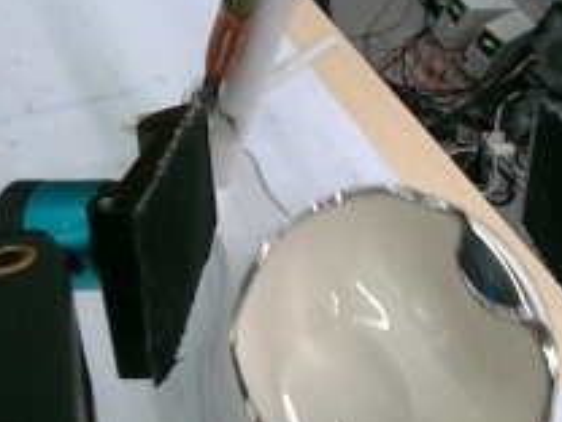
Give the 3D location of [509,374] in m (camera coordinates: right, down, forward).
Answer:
(0.088, 0.063, 0.224)

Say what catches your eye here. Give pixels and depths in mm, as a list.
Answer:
- bowl [387, 369]: 296 mm

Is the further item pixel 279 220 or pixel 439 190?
pixel 439 190

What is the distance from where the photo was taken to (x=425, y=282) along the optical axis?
10.64 inches

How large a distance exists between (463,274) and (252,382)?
0.097m

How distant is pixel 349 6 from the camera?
177.1 centimetres

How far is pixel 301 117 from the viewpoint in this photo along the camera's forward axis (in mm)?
417

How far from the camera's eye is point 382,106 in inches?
18.28

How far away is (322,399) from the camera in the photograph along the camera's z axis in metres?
0.287

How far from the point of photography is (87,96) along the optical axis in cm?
37.5

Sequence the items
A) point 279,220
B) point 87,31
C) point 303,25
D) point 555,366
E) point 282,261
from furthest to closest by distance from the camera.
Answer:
point 303,25, point 87,31, point 279,220, point 282,261, point 555,366

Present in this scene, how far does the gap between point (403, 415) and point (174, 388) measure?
0.361 feet

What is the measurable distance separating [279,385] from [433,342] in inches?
2.96

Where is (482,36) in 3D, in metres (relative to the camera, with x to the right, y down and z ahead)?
(0.569, -0.491, 1.594)

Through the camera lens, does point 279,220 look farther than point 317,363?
Yes

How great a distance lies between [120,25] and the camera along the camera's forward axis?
0.421 metres

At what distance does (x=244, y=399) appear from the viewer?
0.218 m

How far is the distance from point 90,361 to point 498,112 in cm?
142.2
